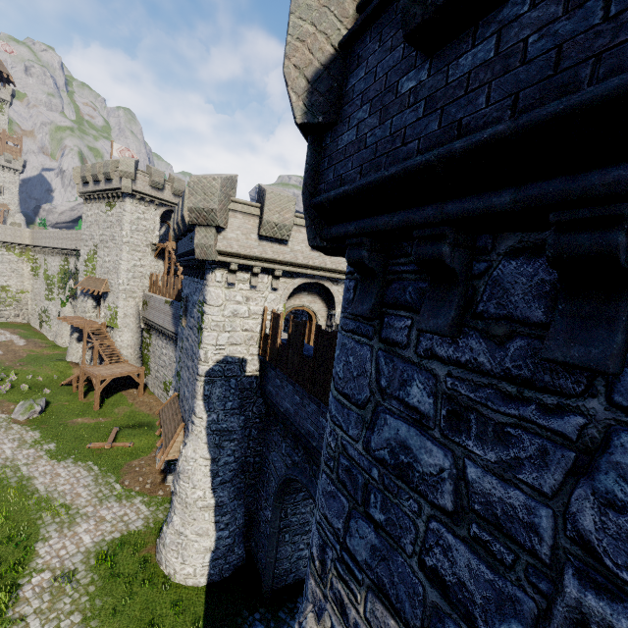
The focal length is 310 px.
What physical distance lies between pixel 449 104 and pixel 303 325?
8.71m

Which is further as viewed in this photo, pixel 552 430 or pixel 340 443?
pixel 340 443

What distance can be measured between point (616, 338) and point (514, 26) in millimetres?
1872

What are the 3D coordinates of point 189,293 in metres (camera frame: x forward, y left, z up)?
(17.77, 7.02, 1.14)

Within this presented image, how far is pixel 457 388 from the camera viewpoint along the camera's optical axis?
256 cm

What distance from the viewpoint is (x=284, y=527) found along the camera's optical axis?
13594 mm

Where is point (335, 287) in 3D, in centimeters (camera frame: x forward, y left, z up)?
(1591, -107, 132)

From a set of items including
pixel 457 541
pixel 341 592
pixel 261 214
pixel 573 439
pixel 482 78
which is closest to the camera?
pixel 573 439

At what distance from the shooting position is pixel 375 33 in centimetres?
307

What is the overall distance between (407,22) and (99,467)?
86.4 ft

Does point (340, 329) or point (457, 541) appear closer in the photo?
point (457, 541)

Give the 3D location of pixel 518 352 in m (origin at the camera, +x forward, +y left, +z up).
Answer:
(2.17, -1.41, -0.27)

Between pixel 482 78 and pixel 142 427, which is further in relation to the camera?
pixel 142 427

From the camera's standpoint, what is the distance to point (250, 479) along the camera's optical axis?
15.2 m

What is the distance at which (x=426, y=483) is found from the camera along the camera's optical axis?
277cm

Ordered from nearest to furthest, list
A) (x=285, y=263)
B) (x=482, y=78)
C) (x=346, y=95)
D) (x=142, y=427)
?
(x=482, y=78) < (x=346, y=95) < (x=285, y=263) < (x=142, y=427)

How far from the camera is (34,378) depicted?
105 feet

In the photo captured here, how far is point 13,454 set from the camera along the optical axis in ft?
67.8

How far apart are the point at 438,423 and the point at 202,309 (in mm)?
12490

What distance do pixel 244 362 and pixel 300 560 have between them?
936 centimetres

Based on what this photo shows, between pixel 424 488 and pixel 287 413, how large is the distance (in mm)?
9554

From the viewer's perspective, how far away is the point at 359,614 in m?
3.41

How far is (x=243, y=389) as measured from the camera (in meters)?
14.4
